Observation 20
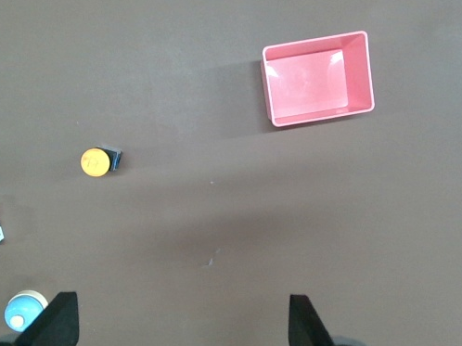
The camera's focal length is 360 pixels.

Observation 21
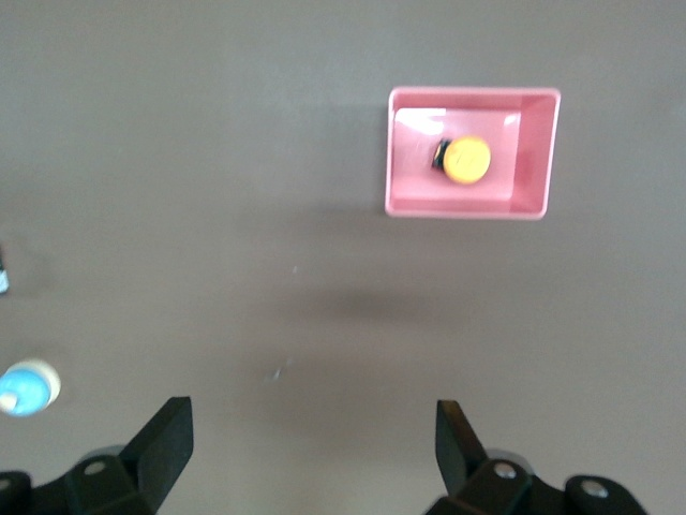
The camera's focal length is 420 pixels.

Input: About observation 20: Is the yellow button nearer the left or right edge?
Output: Left.
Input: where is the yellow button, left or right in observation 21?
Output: Right.
